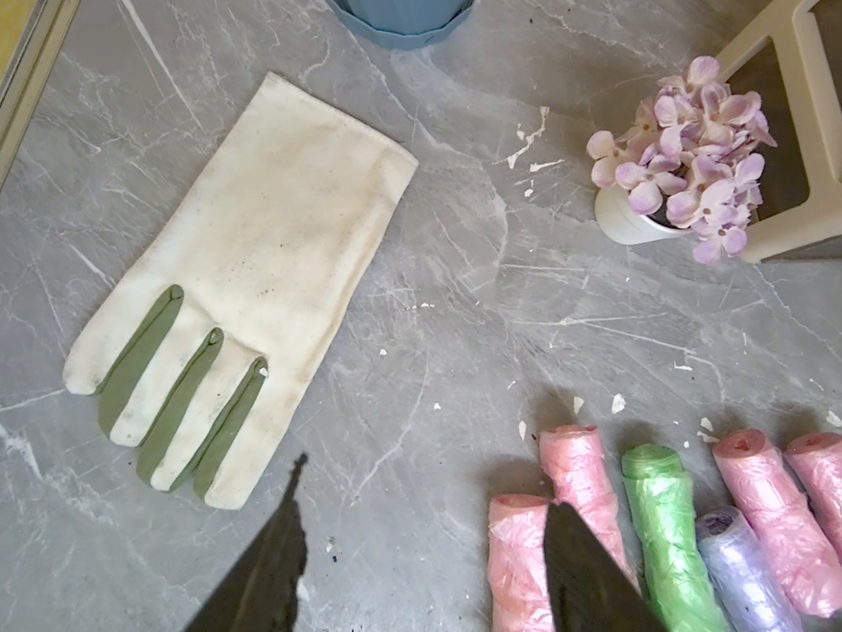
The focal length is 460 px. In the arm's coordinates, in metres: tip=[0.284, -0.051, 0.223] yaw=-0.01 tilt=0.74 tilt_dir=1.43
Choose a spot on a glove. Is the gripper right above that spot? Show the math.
Glove: pixel (251, 267)
Going straight down, the gripper lands at: (379, 442)
Offset right in the image ≈ -0.088 m
Offset up in the image ≈ 0.105 m
Image right, in the arm's axes = (cos(yaw), sin(yaw)) = (cos(-0.01), sin(-0.01)) = (1.000, -0.010)
Image up, in the arm's axes = (-sin(yaw), cos(yaw)) = (0.010, 1.000)
Move = offset right × image right + offset up × image up = -0.088 × (1.000, -0.010) + 0.105 × (0.010, 1.000) = (-0.087, 0.106) m
New position = tip + move = (0.284, -0.051) + (-0.087, 0.106) = (0.197, 0.055) m
Distance to move = √((-0.087)² + 0.106²) = 0.137 m
Lined up (within 0.02 m)? 0.137 ≥ 0.02, so no
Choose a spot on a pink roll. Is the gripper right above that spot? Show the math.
Pink roll: pixel (820, 456)
Going straight down, the gripper lands at: (379, 442)
Offset right in the image ≈ 0.282 m
Offset up in the image ≈ -0.008 m
Image right, in the arm's axes = (cos(yaw), sin(yaw)) = (cos(-0.01), sin(-0.01)) = (1.000, -0.010)
Image up, in the arm's axes = (-sin(yaw), cos(yaw)) = (0.010, 1.000)
Move = offset right × image right + offset up × image up = 0.282 × (1.000, -0.010) + (-0.008) × (0.010, 1.000) = (0.282, -0.011) m
New position = tip + move = (0.284, -0.051) + (0.282, -0.011) = (0.566, -0.062) m
Distance to move = √(0.282² + (-0.011)²) = 0.282 m
Lined up (within 0.02 m)? 0.282 ≥ 0.02, so no
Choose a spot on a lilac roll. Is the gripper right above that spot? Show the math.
Lilac roll: pixel (765, 619)
Going straight down, the gripper lands at: (379, 442)
Offset right in the image ≈ 0.229 m
Offset up in the image ≈ -0.093 m
Image right, in the arm's axes = (cos(yaw), sin(yaw)) = (cos(-0.01), sin(-0.01)) = (1.000, -0.010)
Image up, in the arm's axes = (-sin(yaw), cos(yaw)) = (0.010, 1.000)
Move = offset right × image right + offset up × image up = 0.229 × (1.000, -0.010) + (-0.093) × (0.010, 1.000) = (0.228, -0.095) m
New position = tip + move = (0.284, -0.051) + (0.228, -0.095) = (0.512, -0.146) m
Distance to move = √(0.228² + (-0.095)²) = 0.247 m
Lined up (within 0.02 m)? 0.247 ≥ 0.02, so no
